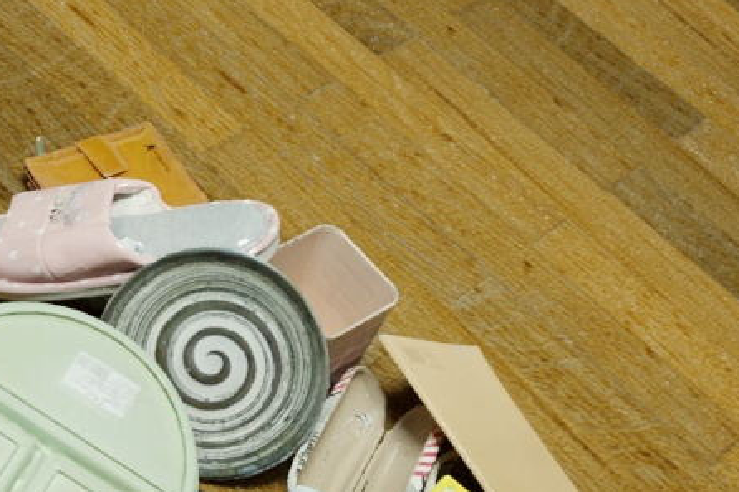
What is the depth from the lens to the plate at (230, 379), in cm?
113.8
